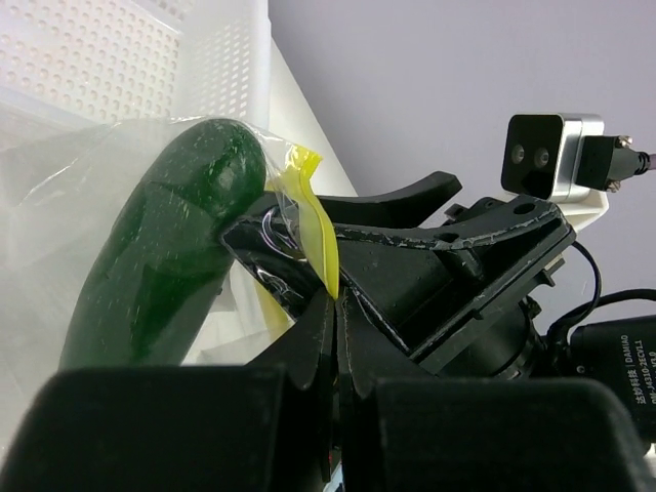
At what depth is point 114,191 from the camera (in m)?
0.343

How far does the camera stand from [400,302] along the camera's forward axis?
15.1cm

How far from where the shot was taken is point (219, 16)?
427 mm

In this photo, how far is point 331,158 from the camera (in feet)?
1.947

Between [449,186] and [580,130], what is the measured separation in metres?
0.064

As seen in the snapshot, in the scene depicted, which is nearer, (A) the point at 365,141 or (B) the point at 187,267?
(B) the point at 187,267

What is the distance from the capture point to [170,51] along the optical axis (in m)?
0.428

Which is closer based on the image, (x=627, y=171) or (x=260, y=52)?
(x=627, y=171)

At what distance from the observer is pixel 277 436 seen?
0.120 feet

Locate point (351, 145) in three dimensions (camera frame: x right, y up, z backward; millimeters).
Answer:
(28, 160, -632)

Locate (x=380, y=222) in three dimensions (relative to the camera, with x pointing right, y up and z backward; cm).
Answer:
(2.4, 1.2, -20.6)

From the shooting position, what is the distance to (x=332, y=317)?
11.2 cm

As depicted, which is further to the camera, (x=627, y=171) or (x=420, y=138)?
(x=420, y=138)

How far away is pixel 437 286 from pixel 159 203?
0.110m

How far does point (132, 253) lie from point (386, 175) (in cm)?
51.4

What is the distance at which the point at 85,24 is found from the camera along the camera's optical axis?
1.204 feet

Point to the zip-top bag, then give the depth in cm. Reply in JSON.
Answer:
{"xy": [62, 196], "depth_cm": 31.8}

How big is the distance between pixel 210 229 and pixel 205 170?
0.022 meters
